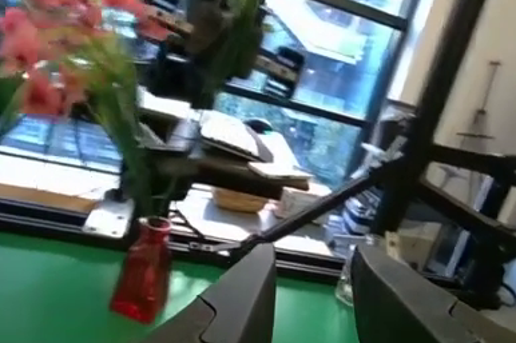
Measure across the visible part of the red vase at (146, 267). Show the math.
Actual size: about 5.3 cm
Opposite edges: (125, 260), (169, 276)
Size in pixels = sqrt((169 - 125)^2 + (276 - 260)^2) = 47 px
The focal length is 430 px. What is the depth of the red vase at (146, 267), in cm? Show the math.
Depth = focal length * actual size / size in pixels = 430 * 5.3 / 47 = 48.5 cm
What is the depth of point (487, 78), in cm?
331.4
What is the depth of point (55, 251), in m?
0.568
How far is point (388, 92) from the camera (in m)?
3.558
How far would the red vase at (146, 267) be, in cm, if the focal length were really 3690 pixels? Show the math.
Depth = focal length * actual size / size in pixels = 3690 * 5.3 / 47 = 416.1 cm
